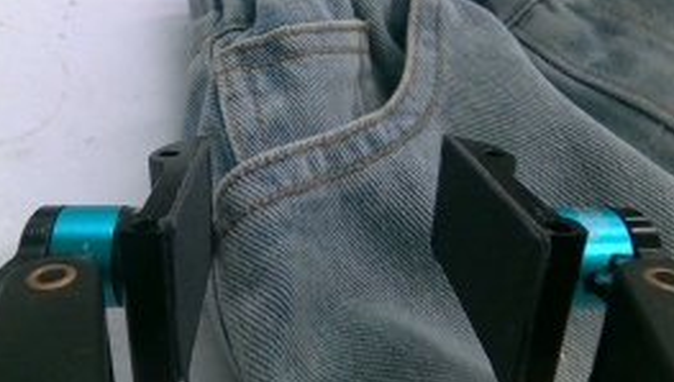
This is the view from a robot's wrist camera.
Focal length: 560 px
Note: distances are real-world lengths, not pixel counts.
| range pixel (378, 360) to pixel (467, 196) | 3 cm |
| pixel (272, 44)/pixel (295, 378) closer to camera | Pixel (295, 378) |
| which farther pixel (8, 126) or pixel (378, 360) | Pixel (8, 126) |
